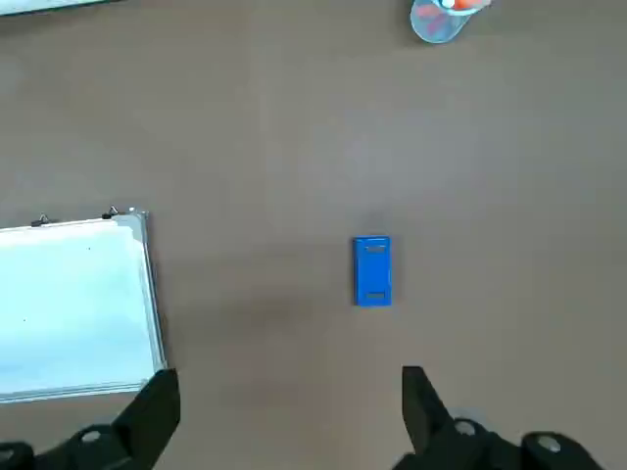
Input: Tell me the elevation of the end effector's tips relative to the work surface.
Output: 45.8 centimetres.
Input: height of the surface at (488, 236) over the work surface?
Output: 0.0 centimetres.
